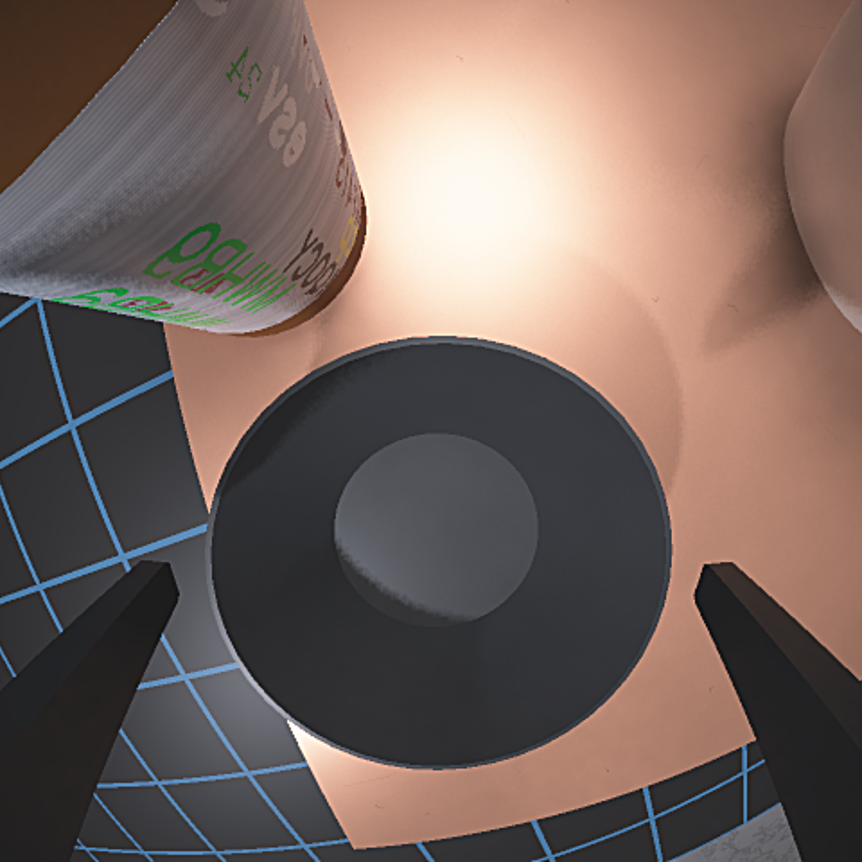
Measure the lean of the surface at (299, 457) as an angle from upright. 30°
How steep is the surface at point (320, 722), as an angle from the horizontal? 62°
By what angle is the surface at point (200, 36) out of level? 90°
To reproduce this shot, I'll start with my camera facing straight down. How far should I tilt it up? 6°
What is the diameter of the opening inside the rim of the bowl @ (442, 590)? 4.0 inches
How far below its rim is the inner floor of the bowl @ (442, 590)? 1.5 inches
